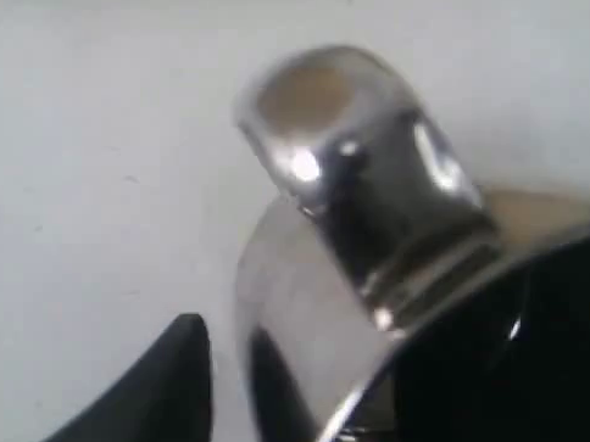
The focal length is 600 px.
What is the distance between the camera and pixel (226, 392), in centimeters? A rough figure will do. 15 centimeters
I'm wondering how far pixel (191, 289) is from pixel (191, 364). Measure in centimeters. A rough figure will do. 5 centimeters
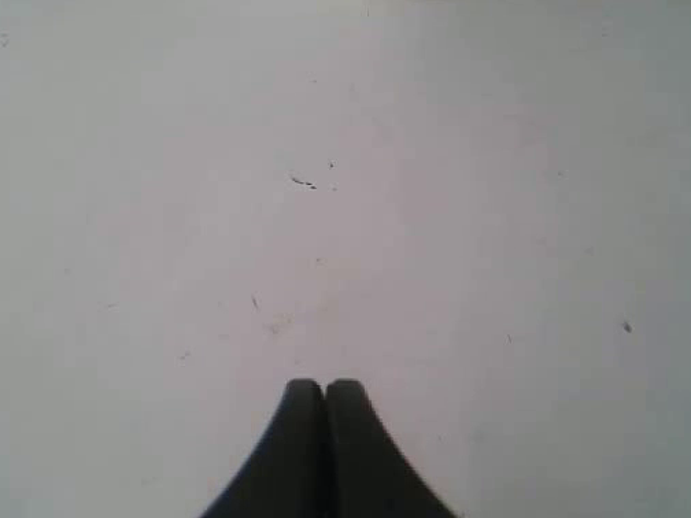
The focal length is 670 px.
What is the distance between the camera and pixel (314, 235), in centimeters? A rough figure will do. 29 centimeters
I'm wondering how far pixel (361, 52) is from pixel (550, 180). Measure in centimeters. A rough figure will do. 14 centimeters
